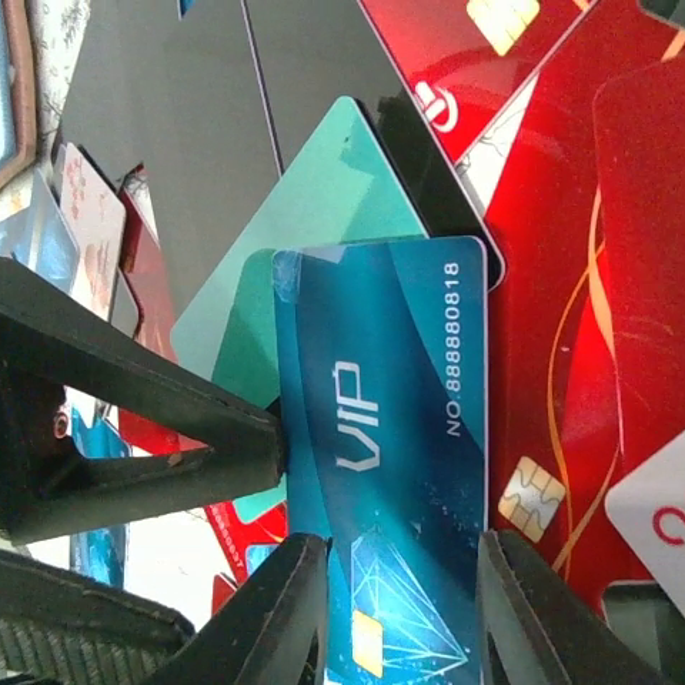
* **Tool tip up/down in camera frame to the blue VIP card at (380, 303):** up
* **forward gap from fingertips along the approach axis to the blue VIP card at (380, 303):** 2.7 cm
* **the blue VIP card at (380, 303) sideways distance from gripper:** 0.6 cm left
